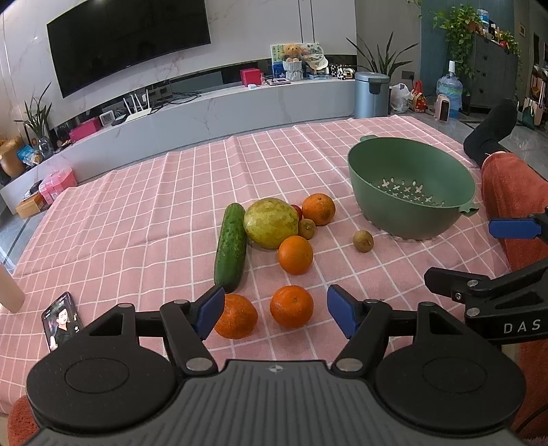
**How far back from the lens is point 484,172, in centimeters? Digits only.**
36

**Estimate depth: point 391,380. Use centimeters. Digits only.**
5

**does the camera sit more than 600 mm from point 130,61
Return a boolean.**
true

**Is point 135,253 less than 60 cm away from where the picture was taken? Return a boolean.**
true

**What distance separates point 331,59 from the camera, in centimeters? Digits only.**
170

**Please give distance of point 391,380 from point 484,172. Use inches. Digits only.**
20

